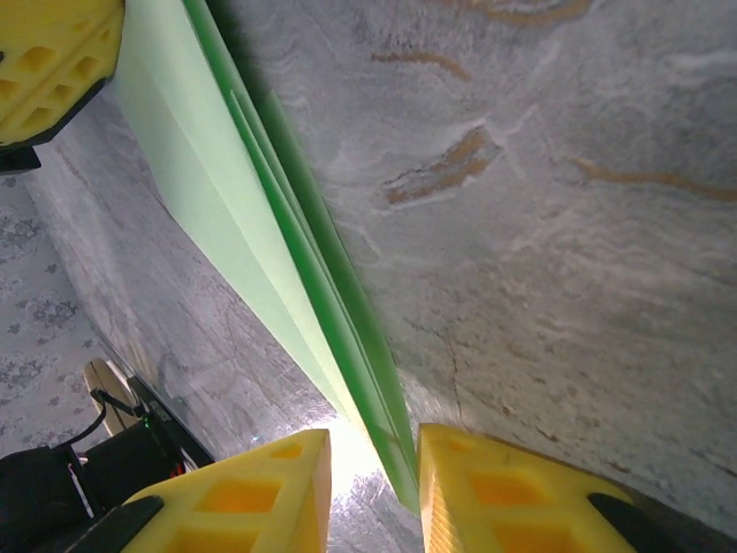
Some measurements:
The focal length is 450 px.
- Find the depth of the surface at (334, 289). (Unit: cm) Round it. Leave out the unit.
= 10
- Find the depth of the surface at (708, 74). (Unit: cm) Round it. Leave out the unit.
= 4
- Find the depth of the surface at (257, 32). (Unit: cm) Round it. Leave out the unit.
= 9
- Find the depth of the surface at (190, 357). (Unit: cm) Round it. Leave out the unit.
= 25
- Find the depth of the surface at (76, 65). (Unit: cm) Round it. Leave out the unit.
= 13
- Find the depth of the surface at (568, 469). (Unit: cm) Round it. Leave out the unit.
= 7
